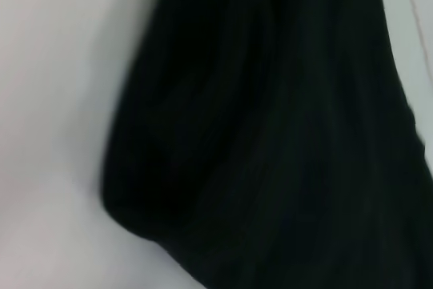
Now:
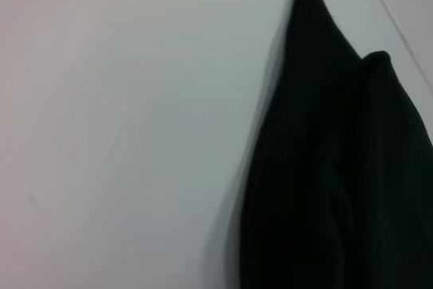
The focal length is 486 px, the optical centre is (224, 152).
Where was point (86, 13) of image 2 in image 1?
out of view
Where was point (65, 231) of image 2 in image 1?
out of view
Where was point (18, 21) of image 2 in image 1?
out of view
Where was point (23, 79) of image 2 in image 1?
out of view
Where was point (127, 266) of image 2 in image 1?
out of view
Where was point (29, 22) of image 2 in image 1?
out of view
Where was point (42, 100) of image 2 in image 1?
out of view
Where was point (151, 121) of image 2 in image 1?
out of view
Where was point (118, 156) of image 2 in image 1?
out of view
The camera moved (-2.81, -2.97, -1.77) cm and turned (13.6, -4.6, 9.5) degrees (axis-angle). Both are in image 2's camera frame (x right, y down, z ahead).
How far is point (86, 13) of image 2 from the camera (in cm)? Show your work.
In image 1: out of view, so can't triangulate
Estimated depth ≈ 15.2 cm
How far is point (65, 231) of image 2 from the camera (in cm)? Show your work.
In image 1: out of view, so can't triangulate
Estimated depth ≈ 13.5 cm
